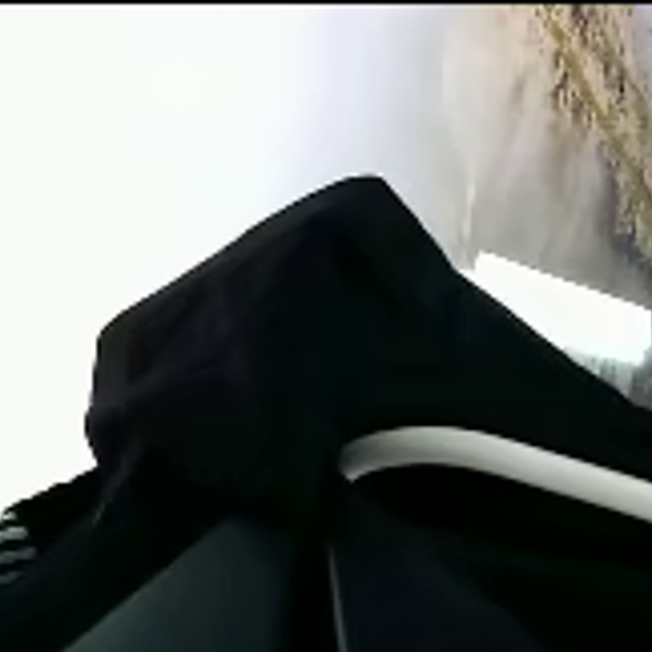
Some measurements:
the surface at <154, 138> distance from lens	44.2 cm
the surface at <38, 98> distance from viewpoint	40.8 cm
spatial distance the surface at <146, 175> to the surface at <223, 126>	5.1 cm
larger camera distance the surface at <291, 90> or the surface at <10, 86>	the surface at <291, 90>
